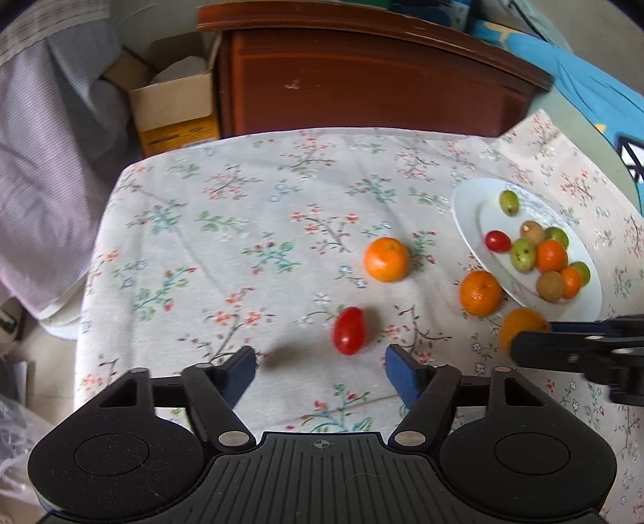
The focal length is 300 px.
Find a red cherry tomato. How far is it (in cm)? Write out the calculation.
Position in the image: (349, 333)
Edges: (349, 307), (349, 354)
Span in pixels = 354 − 307 = 47 px
Actual span ≈ 2.9 cm
Distance = focal length × actual span / span in pixels = 300 × 2.9 / 47 = 18.5 cm
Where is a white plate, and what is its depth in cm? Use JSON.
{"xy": [477, 213], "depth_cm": 27.2}
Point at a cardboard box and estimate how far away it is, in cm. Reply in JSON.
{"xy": [175, 113], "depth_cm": 35.3}
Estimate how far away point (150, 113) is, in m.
0.336
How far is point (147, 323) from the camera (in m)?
0.173
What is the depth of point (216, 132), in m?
0.414
